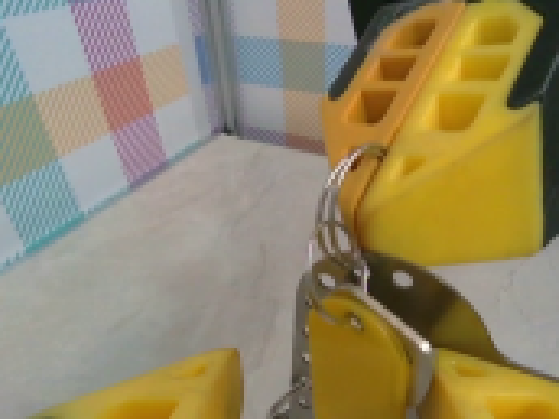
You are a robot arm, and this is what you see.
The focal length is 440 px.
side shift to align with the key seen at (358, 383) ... 0.6 centimeters right.
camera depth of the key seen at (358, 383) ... 8.6 centimeters.
